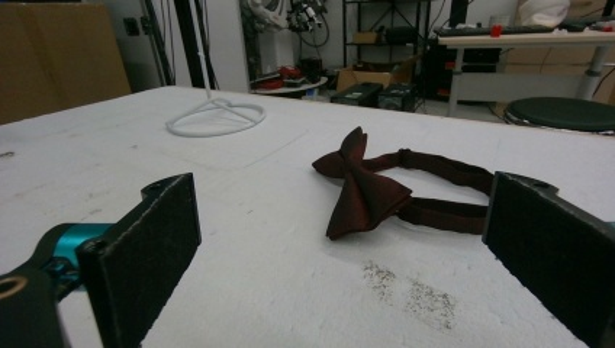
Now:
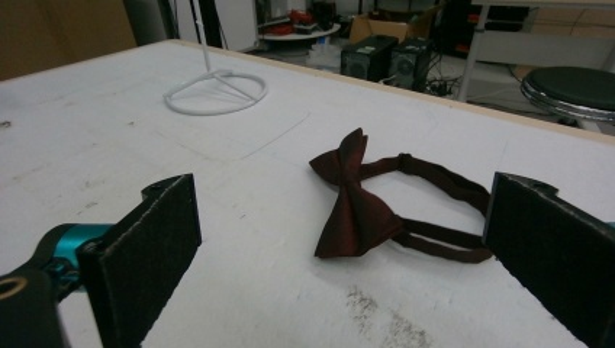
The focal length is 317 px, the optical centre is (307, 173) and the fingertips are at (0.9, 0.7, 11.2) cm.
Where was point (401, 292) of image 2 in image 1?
[417, 263]
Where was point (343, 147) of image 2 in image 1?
[344, 144]
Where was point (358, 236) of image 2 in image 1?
[368, 212]
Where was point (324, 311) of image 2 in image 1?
[341, 284]
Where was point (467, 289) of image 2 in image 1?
[485, 256]
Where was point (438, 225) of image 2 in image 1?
[447, 200]
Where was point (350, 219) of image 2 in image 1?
[358, 198]
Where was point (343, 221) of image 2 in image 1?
[351, 200]
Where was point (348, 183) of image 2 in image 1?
[353, 168]
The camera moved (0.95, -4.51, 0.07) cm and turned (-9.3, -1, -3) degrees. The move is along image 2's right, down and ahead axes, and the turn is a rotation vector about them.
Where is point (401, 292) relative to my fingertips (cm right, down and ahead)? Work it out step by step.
Match in image 1: (417, 263)
Lens distortion: small
Without the rotation = (417, 263) rotated by (9.3, 1, 3) degrees = (416, 215)
Disparity in y = 215 − 292 = -77 px
Pixels from centre = 215 − 173 = 42 px
Depth = (focal length × move down − pixels from centre × move ahead) ÷ disparity = (317 × (-4.51) − 42 × 0.07) ÷ (-77) = (-1429.67 − 2.94) ÷ (-77) = -1432.61 ÷ (-77) = 18.6 cm
Right of the camera = (x − centre x) × depth ÷ focal length = (401 − 307) × 18.6 ÷ 317 = 5.5 cm
Down from the camera = (y − centre y) × depth ÷ focal length = (292 − 173) × 18.6 ÷ 317 = 7.0 cm
From the fingertips = (right, down, depth) − fingertips = (5.5, 7.0, 18.6) − (0.9, 0.7, 11.2) = (4.6, 6.3, 7.4) cm
Is that point where the fingertips would close? no
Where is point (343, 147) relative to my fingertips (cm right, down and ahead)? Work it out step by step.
Match in image 1: (344, 144)
Lens distortion: small
Without the rotation = (344, 144) rotated by (9.3, 1, 3) degrees = (354, 93)
Disparity in y = 93 − 147 = -54 px
Pixels from centre = 93 − 173 = -80 px
Depth = (focal length × move down − pixels from centre × move ahead) ÷ disparity = (317 × (-4.51) − (-80) × 0.07) ÷ (-54) = (-1429.67 − (-5.6)) ÷ (-54) = -1424.07 ÷ (-54) = 26.4 cm
Right of the camera = (x − centre x) × depth ÷ focal length = (343 − 307) × 26.4 ÷ 317 = 3.0 cm
Down from the camera = (y − centre y) × depth ÷ focal length = (147 − 173) × 26.4 ÷ 317 = -2.2 cm
From the fingertips = (right, down, depth) − fingertips = (3.0, -2.2, 26.4) − (0.9, 0.7, 11.2) = (2.1, -2.9, 15.2) cm
Is that point where the fingertips would close? no
